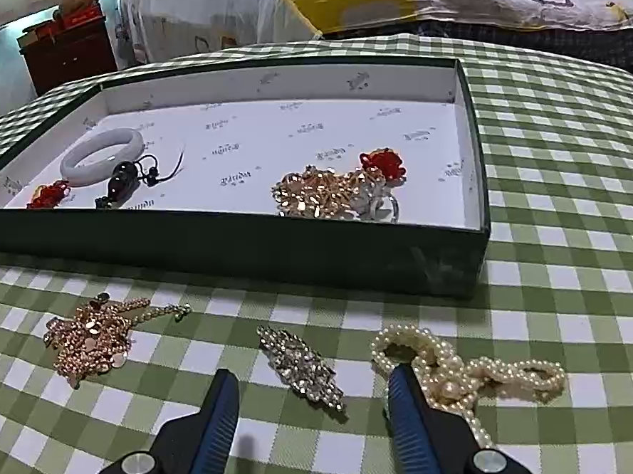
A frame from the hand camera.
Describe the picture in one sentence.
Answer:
A two-fingered gripper is over a green and white checked tablecloth with several pieces of jewelry on it, in front of a shallow dark green box with a white lining that holds more jewelry.
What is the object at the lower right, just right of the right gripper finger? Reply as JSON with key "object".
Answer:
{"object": "strings of cream pearl-like beads"}
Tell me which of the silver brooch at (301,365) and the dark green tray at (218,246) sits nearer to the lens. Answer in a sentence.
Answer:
When the silver brooch at (301,365) and the dark green tray at (218,246) are compared by distance to the camera, the closer is the silver brooch.
